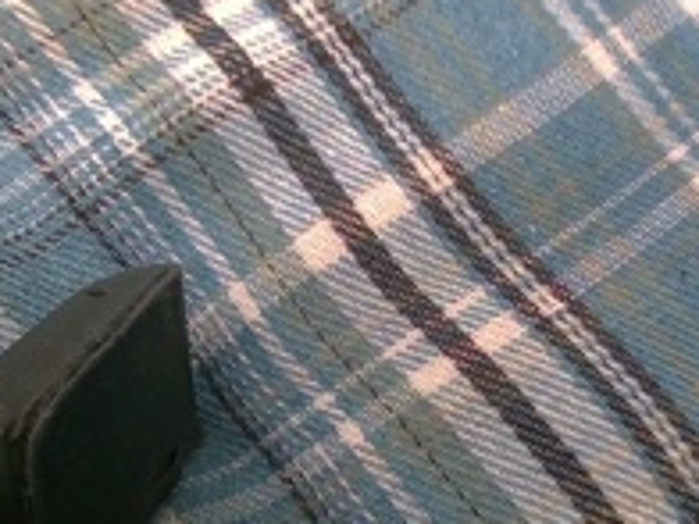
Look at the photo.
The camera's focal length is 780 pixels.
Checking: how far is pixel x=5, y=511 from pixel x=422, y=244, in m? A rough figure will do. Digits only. 0.06
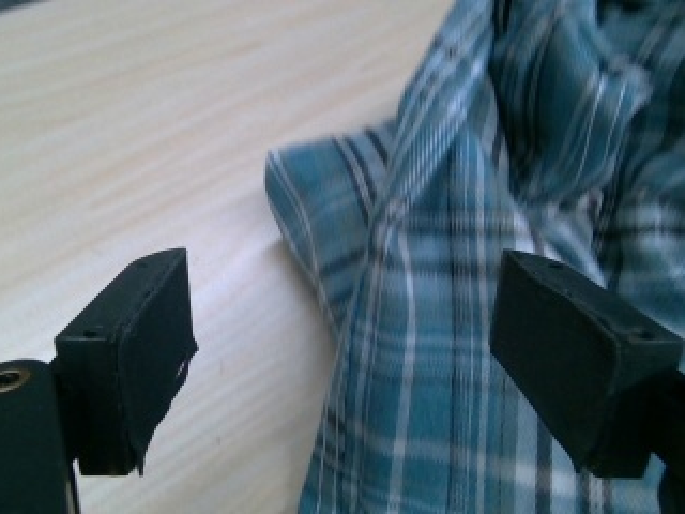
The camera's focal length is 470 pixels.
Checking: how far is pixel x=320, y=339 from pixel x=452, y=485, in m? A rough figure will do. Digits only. 0.07
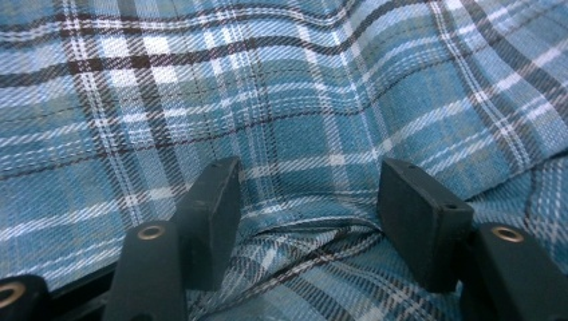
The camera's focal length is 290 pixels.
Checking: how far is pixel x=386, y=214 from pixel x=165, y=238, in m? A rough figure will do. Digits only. 0.07
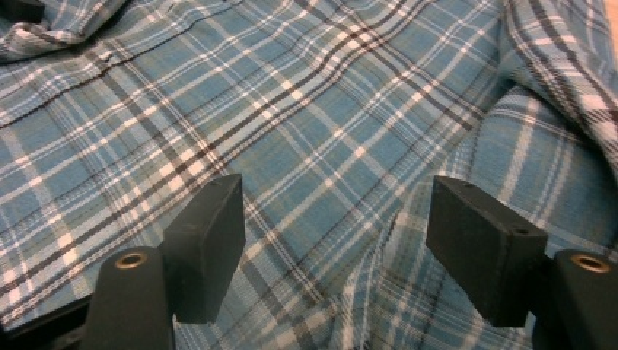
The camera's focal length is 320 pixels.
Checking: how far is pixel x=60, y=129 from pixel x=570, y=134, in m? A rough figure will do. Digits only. 0.23
